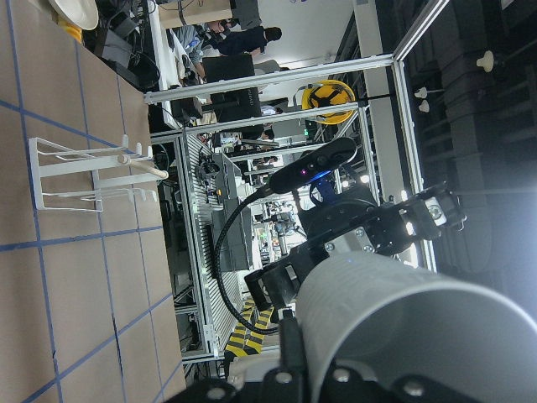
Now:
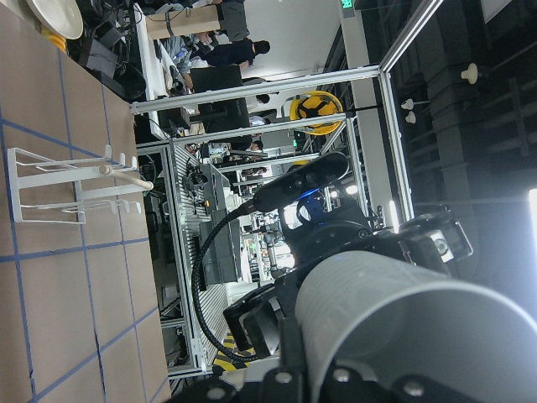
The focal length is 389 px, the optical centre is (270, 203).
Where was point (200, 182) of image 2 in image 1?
[212, 171]
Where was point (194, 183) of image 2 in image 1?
[206, 172]
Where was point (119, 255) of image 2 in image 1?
[135, 242]
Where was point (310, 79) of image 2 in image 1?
[323, 68]
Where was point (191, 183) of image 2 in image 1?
[203, 172]
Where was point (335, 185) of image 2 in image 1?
[348, 175]
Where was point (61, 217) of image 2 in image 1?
[80, 204]
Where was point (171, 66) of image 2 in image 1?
[183, 55]
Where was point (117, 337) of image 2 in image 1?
[133, 321]
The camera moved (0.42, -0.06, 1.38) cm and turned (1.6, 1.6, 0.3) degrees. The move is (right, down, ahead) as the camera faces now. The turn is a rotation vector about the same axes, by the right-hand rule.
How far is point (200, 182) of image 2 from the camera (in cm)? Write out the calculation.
Same point in image 1: (212, 171)
Lens distortion: small
Corrected for the turn = (212, 171) rotated by (-1.6, -1.6, -0.3) degrees = (201, 182)
Parallax in x = 201 - 200 = 1 px, too small to triangulate
Depth: about 220.1 cm
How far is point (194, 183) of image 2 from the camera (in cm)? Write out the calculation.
Same point in image 1: (206, 172)
Lens distortion: small
Corrected for the turn = (206, 172) rotated by (-1.6, -1.6, -0.3) degrees = (195, 183)
Parallax in x = 195 - 194 = 1 px, too small to triangulate
Depth: about 214.5 cm
